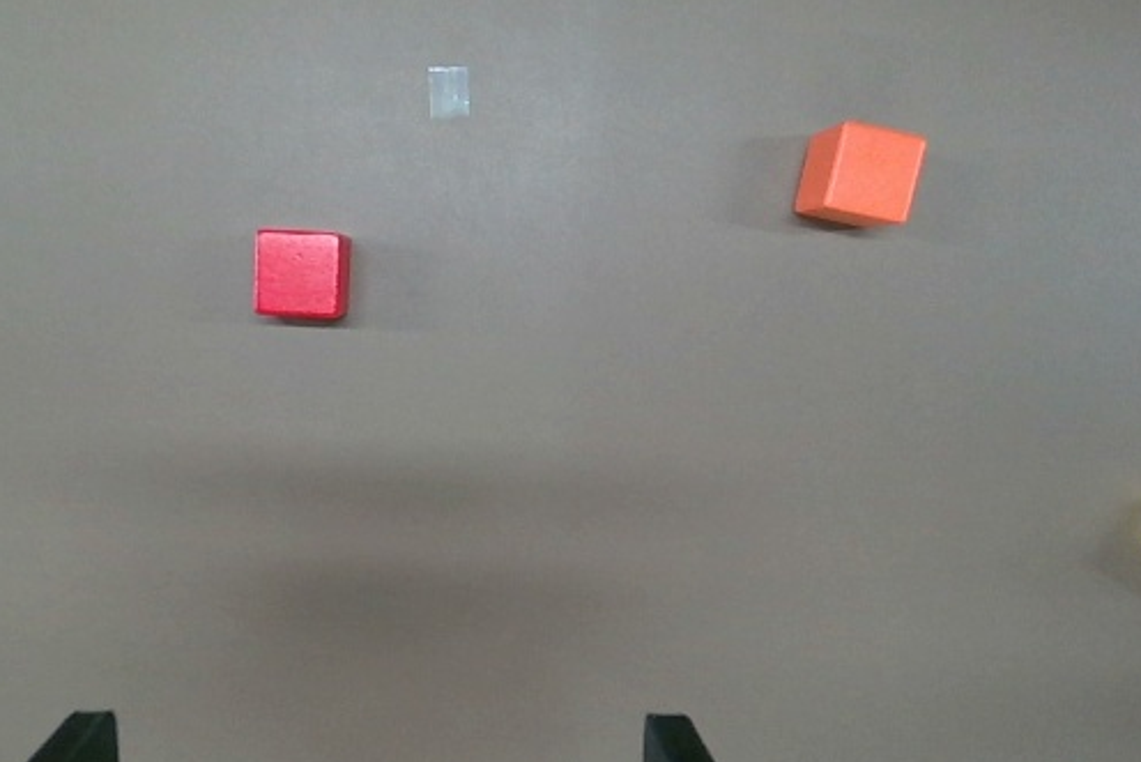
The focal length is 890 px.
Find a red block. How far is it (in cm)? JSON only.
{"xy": [302, 265], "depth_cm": 51.0}
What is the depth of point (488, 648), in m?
0.593
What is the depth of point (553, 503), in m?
0.578
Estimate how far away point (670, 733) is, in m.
0.144
